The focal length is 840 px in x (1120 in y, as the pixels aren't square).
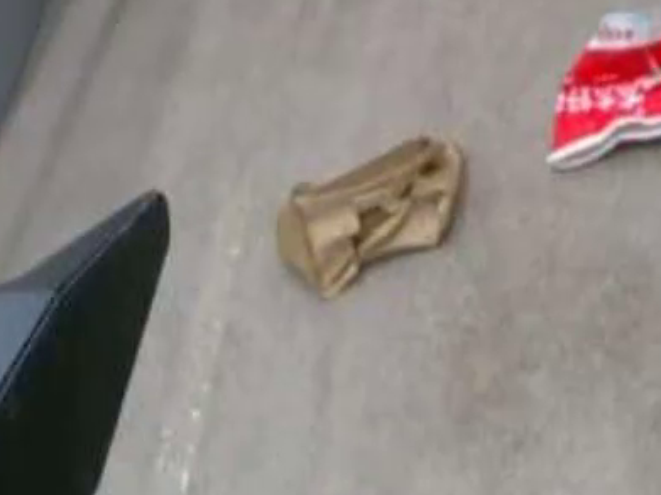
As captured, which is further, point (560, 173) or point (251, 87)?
point (251, 87)

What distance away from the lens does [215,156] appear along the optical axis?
958 millimetres

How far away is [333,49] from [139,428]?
377 mm

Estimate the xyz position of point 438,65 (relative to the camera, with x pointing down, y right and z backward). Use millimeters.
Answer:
(-140, 112, -847)

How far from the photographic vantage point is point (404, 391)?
0.65 metres

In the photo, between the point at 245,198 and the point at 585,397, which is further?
the point at 245,198

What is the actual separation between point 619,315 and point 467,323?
4.71 inches

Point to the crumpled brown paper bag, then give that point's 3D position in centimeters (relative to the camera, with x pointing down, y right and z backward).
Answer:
(371,215), at (-2.2, 3.7, -73.3)

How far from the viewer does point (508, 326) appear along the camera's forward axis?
2.078 feet

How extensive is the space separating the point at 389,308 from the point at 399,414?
8.3 cm

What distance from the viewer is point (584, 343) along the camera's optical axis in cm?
59.3

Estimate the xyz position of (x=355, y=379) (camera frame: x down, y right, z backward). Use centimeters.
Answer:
(7.7, 2.3, -68.4)

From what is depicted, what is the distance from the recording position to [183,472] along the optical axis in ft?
2.38

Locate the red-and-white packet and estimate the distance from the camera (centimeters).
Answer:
[648, 87], 65.8 centimeters

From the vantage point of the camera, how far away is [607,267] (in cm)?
61.4

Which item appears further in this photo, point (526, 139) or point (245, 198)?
point (245, 198)

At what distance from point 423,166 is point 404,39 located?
0.705ft

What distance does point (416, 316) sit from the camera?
2.248 ft

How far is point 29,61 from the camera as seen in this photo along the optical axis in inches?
53.23
